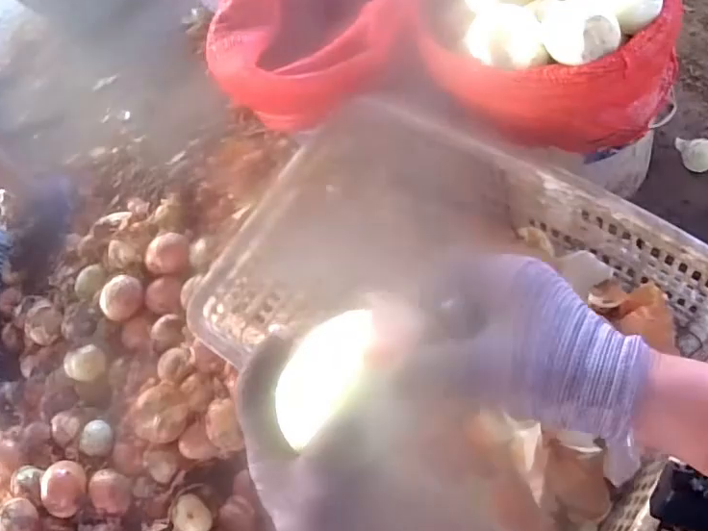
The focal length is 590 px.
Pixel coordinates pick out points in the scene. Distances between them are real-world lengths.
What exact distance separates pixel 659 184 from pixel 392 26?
19.64 inches

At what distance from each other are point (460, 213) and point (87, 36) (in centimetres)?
159.0

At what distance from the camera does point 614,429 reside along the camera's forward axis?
25.2cm

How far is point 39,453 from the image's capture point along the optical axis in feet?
3.107

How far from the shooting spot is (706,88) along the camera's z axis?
86.4 centimetres

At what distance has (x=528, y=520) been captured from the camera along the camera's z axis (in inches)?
23.28

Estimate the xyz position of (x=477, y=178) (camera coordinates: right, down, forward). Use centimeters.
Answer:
(15.4, -11.2, 73.7)

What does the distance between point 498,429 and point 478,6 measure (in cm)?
46.4

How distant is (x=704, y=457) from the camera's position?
239 mm

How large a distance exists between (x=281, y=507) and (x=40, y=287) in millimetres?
1193

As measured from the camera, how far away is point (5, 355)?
1213mm

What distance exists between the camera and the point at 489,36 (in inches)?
22.70

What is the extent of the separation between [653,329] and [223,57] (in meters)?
0.624

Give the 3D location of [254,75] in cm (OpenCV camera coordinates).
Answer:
(-12.0, -23.1, 68.3)

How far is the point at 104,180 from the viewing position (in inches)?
52.35

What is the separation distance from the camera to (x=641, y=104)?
1.981 feet

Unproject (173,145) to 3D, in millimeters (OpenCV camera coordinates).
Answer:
(-396, -274, 1246)
